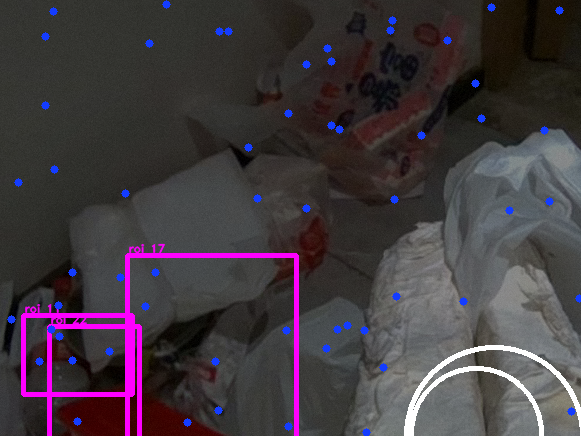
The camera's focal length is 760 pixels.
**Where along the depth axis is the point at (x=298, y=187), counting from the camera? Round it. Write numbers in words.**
one hundred one centimetres

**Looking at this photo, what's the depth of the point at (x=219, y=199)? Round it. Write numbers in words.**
ninety-four centimetres

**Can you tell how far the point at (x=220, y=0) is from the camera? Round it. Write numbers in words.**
one hundred four centimetres

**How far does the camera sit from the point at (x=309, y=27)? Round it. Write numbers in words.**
one hundred sixteen centimetres

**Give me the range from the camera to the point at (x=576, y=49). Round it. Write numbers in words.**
one hundred thirty-five centimetres

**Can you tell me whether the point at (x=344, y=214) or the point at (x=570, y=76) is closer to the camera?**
the point at (x=344, y=214)

